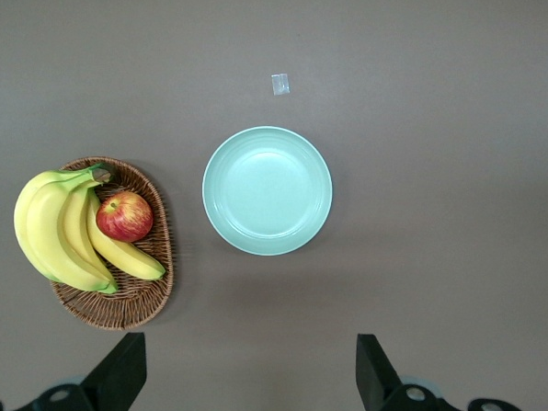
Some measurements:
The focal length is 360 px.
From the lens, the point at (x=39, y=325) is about 62.1 cm away.
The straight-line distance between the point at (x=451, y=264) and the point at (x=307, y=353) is 28.0 cm.
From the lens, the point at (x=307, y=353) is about 60.4 cm away.
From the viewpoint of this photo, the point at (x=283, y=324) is 59.8 cm away.
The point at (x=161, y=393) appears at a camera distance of 62.8 cm.
